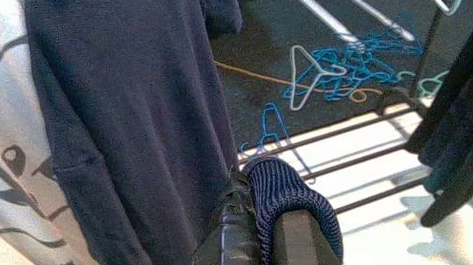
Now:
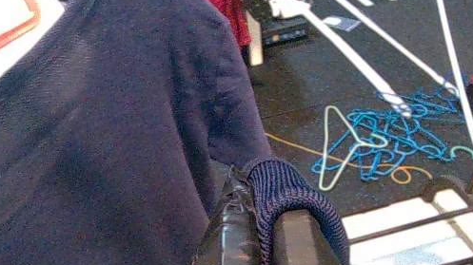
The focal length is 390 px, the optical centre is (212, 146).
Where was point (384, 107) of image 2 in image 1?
[342, 45]
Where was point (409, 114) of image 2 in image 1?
[363, 49]
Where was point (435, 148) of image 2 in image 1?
[385, 74]
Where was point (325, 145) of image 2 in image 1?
[294, 76]
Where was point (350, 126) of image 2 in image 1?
[314, 60]
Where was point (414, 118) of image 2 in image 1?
[367, 51]
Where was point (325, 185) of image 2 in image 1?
[295, 106]
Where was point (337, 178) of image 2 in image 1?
[305, 100]
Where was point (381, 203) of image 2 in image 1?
[342, 117]
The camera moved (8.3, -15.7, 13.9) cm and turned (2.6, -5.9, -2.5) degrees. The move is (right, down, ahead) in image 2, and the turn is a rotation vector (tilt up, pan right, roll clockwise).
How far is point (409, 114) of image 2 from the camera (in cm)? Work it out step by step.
Same point in image 1: (363, 49)
Lens distortion: small
Without the rotation = (363, 49) rotated by (-2.6, 5.9, 2.5) degrees = (413, 71)
Parallax in y = 71 - 114 = -43 px
Pixels from centre = 71 - 146 = -75 px
Depth = (focal length · move down - pixels from centre · move ahead) / parallax = (390 · (-15.7) - (-75) · 13.9) / (-43) = (-6123 - (-1042.5)) / (-43) = -5080.5 / (-43) = 118.2 cm
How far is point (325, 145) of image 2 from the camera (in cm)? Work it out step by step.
Same point in image 1: (294, 76)
Lens distortion: small
Without the rotation = (294, 76) rotated by (-2.6, 5.9, 2.5) degrees = (339, 97)
Parallax in y = 97 - 145 = -48 px
Pixels from centre = 97 - 146 = -49 px
Depth = (focal length · move down - pixels from centre · move ahead) / parallax = (390 · (-15.7) - (-49) · 13.9) / (-48) = (-6123 - (-681.1)) / (-48) = -5441.9 / (-48) = 113.4 cm
